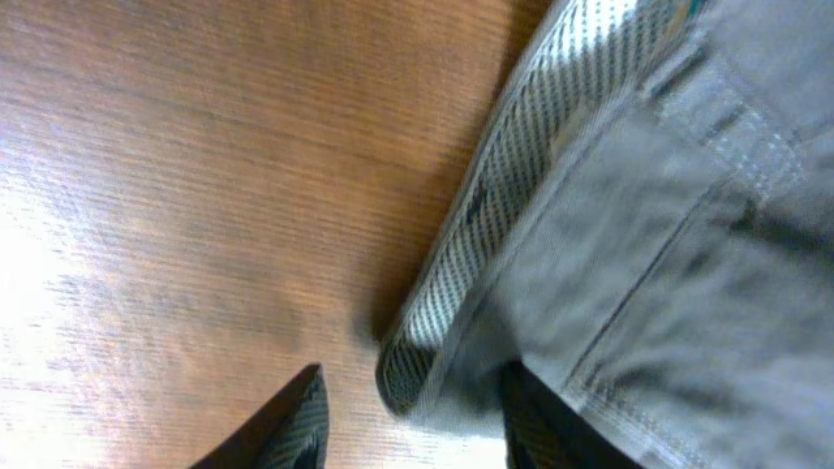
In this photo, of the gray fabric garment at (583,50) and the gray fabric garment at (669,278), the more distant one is the gray fabric garment at (669,278).
